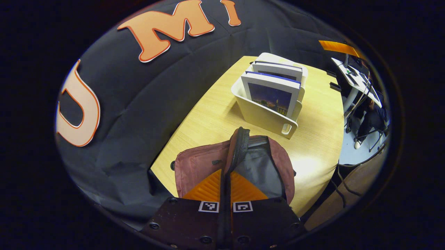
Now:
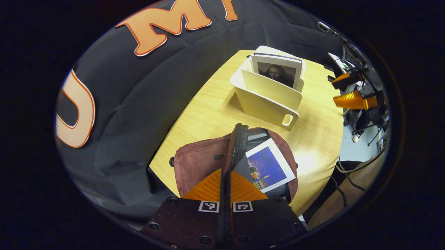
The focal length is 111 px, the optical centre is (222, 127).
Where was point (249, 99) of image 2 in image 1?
[249, 108]
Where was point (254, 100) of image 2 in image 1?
[253, 109]
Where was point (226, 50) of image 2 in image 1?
[230, 57]
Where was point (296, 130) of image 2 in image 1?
[295, 139]
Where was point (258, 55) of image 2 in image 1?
[259, 64]
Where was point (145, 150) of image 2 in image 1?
[147, 153]
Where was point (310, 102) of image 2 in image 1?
[310, 110]
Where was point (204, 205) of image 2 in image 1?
on the gripper
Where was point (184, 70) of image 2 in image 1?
[187, 77]
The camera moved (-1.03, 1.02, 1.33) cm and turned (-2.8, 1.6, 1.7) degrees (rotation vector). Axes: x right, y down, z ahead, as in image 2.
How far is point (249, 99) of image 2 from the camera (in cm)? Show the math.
Same point in image 1: (249, 108)
Lens distortion: too large to triangulate
Estimated depth ≈ 34.3 cm
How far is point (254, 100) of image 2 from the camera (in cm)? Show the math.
Same point in image 1: (253, 109)
Lens distortion: too large to triangulate
Estimated depth ≈ 33.4 cm
